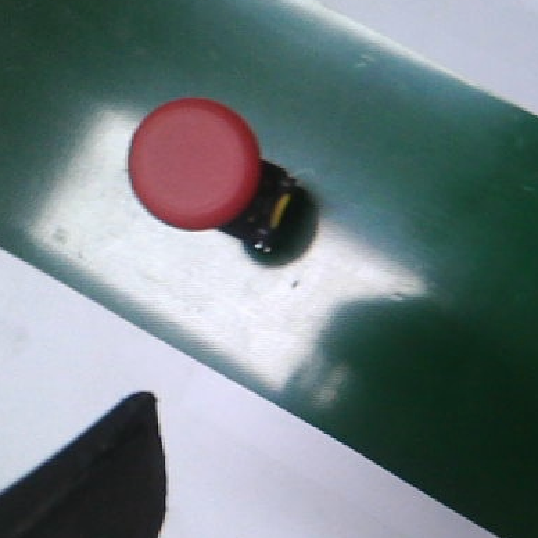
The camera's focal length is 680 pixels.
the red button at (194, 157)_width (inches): 1.0
